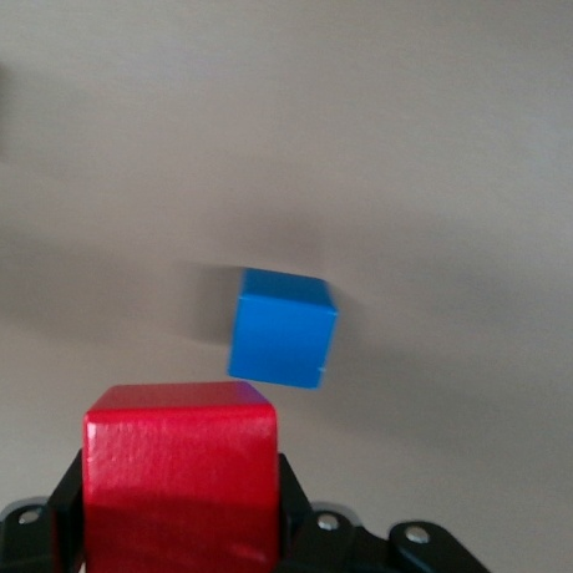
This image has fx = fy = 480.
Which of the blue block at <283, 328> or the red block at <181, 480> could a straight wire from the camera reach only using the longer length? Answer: The blue block.
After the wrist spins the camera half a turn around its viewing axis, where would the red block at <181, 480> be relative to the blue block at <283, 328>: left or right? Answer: Right.
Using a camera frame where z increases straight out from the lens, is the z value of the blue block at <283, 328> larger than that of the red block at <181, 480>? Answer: Yes.
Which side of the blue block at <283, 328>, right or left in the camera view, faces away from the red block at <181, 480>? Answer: Right.
